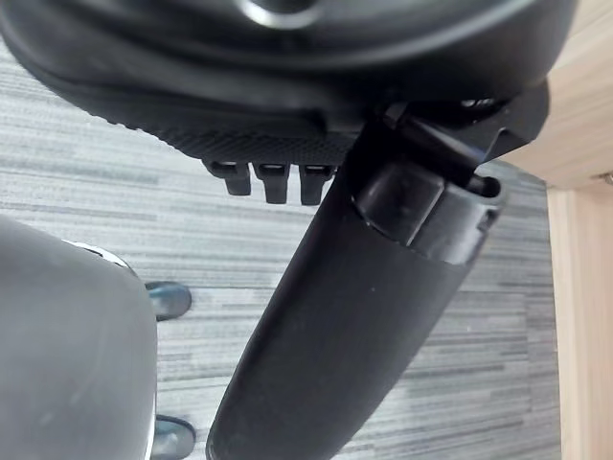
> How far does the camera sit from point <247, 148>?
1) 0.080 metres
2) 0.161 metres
1
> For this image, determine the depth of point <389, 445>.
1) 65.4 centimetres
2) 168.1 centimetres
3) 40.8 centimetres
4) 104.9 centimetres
1
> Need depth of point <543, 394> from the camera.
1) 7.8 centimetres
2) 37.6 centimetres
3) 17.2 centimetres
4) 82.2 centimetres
4
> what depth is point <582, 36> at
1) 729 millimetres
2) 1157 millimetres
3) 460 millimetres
3
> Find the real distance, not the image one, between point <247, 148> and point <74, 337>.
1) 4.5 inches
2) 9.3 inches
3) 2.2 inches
1
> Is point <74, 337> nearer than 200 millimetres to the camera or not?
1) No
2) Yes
2
